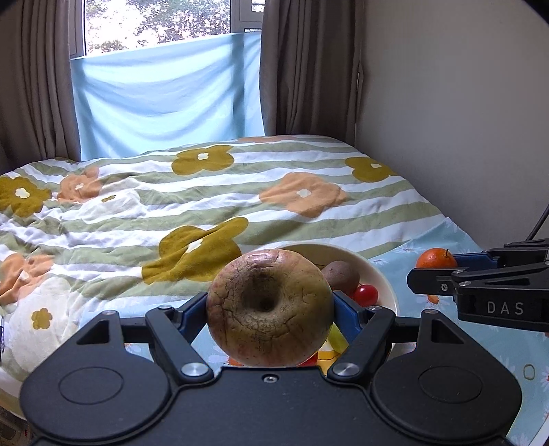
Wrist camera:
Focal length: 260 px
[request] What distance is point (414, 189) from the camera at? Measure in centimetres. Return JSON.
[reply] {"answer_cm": 82.3}
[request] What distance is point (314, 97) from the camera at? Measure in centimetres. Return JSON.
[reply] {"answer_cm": 127.1}
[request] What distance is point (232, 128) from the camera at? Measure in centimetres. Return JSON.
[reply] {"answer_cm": 143.2}
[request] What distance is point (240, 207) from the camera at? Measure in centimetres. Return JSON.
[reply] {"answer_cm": 78.1}
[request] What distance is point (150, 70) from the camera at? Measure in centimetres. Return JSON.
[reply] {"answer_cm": 105.7}
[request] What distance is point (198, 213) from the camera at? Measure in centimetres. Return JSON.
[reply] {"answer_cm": 75.9}
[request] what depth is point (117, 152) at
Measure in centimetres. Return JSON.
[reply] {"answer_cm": 126.3}
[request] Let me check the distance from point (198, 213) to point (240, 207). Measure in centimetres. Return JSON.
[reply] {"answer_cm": 13.0}
